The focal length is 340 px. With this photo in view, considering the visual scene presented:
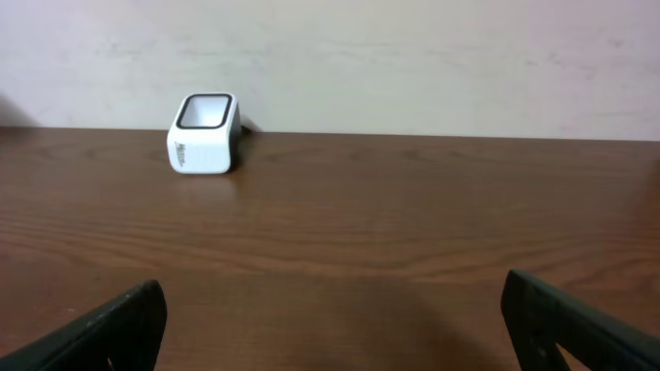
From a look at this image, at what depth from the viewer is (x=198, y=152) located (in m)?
0.47

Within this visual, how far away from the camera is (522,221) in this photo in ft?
1.28

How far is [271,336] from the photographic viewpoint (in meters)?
0.27

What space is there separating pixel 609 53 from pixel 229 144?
58.7cm

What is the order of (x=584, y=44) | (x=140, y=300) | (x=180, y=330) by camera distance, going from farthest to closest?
(x=584, y=44)
(x=180, y=330)
(x=140, y=300)

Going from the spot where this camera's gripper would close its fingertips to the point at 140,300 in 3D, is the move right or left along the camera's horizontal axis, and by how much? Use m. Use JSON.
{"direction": "left", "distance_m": 0.046}

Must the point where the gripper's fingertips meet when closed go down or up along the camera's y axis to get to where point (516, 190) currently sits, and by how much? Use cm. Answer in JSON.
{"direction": "up", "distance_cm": 2.7}

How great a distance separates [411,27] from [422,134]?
18.1 cm

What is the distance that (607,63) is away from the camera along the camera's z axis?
0.51m

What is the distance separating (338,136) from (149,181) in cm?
31.4

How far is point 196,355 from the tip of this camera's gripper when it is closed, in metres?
0.21

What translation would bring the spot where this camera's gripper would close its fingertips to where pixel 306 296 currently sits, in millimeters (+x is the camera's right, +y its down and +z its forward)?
(-18, 66, 205)

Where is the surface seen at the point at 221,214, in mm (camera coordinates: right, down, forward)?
(-128, 37, 405)

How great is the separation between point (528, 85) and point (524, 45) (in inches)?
2.53

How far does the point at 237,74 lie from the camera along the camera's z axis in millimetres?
573

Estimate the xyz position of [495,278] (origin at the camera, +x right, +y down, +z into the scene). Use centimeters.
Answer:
(16.0, 9.0, 31.6)

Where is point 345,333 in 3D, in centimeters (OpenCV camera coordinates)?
(1.5, 12.0, 26.7)

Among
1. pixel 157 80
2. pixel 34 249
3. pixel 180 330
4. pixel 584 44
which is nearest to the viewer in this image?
pixel 180 330

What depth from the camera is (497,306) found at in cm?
28.8

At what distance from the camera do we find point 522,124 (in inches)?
22.61

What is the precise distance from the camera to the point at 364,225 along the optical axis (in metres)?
0.39

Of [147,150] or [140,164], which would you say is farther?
[147,150]

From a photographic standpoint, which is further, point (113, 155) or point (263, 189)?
point (113, 155)

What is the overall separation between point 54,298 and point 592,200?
0.61 meters

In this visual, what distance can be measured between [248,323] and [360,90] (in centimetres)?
42.0

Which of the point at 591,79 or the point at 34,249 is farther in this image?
the point at 591,79

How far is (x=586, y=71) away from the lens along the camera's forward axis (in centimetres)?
52.1
